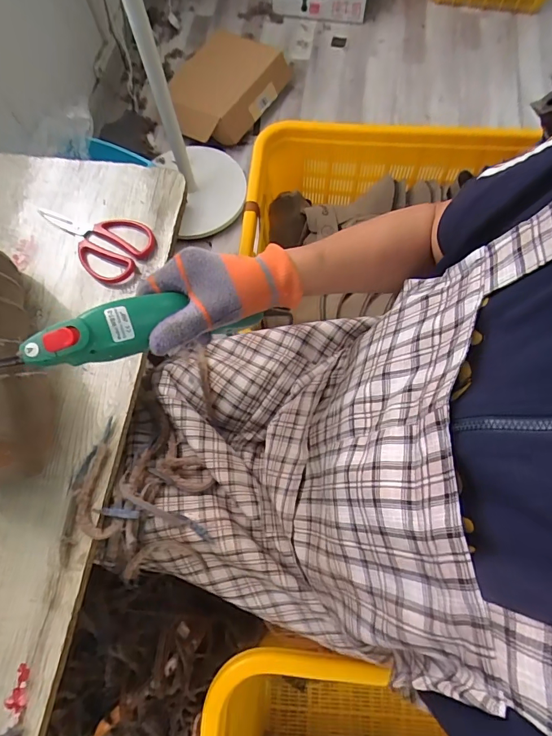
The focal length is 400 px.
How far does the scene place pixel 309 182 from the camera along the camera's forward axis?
2.954 feet

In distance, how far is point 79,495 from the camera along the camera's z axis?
453mm

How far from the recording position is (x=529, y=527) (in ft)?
0.598

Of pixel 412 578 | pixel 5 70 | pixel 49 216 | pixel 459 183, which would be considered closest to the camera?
pixel 412 578

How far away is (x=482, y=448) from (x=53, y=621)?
1.520 feet

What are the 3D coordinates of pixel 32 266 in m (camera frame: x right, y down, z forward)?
(-0.352, -0.147, 0.577)

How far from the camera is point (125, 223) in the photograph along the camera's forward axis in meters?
0.580

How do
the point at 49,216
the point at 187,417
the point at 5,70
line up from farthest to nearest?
the point at 5,70 → the point at 49,216 → the point at 187,417

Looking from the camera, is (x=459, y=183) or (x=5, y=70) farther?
(x=5, y=70)

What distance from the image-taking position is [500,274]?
0.248 m

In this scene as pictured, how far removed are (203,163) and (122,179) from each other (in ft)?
2.138

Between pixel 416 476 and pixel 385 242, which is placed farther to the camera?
pixel 385 242

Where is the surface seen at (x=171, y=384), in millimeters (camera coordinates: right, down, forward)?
(-139, 22, 532)

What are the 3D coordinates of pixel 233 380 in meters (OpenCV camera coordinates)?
(-0.056, 0.016, 0.532)

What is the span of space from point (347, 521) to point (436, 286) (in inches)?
7.46

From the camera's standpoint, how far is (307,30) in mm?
1300

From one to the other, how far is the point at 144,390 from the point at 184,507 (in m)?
0.164

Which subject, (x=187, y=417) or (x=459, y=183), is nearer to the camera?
(x=187, y=417)

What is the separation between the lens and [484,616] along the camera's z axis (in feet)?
0.603

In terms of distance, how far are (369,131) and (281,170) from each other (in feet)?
0.628

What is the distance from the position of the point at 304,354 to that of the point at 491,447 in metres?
0.337

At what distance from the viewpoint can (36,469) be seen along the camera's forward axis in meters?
0.435

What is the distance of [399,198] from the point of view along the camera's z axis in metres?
0.855
